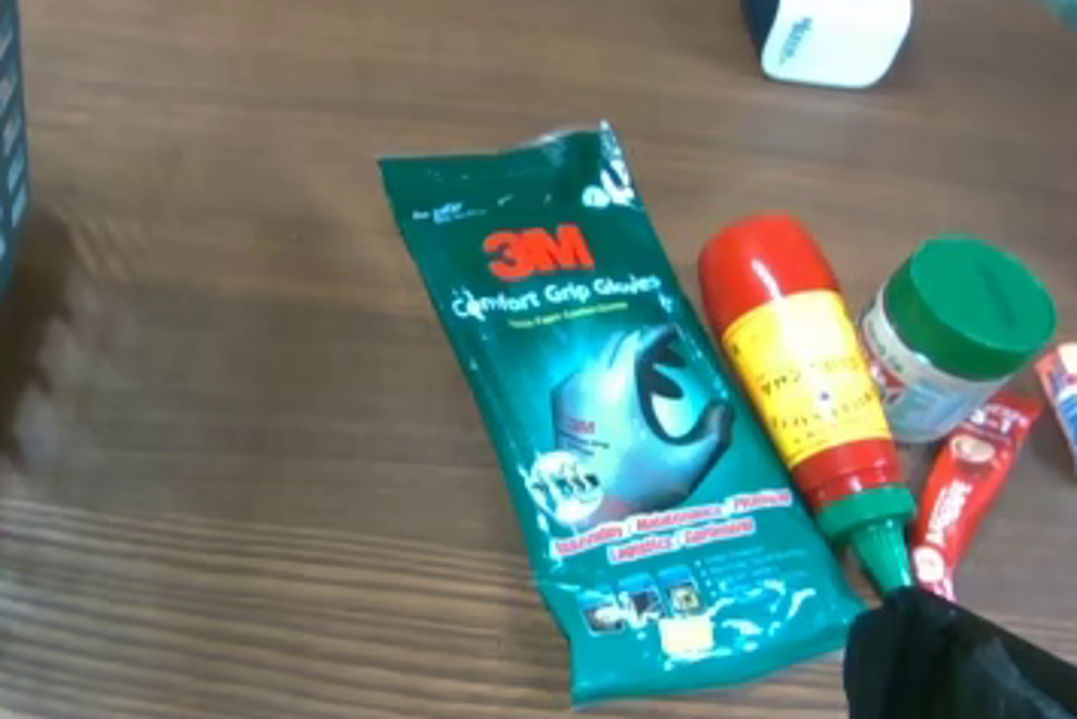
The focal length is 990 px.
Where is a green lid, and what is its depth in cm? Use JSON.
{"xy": [969, 307], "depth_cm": 42.5}
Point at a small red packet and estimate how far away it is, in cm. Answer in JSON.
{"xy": [984, 444], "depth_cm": 46.8}
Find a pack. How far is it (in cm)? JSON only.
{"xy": [693, 587], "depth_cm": 39.0}
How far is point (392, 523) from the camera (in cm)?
41.7
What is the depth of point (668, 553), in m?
0.399
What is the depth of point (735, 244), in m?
0.481
